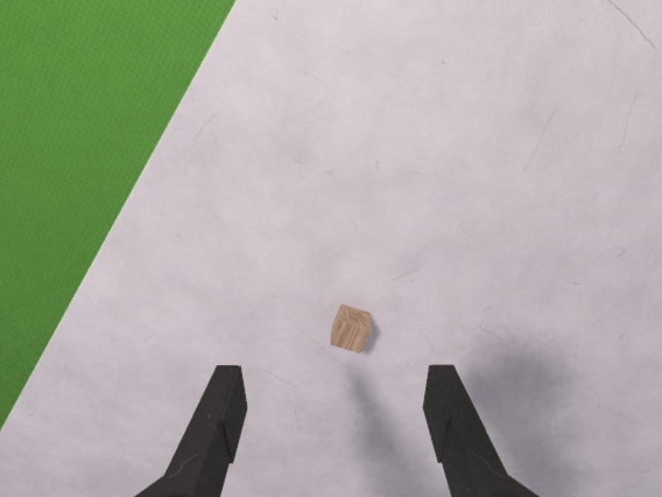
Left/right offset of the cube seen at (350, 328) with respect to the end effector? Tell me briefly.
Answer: 0.011 m right, approximately.
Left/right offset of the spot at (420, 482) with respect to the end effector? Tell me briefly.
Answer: 0.089 m right, approximately.
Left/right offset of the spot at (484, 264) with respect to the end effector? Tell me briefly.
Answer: 0.106 m right, approximately.
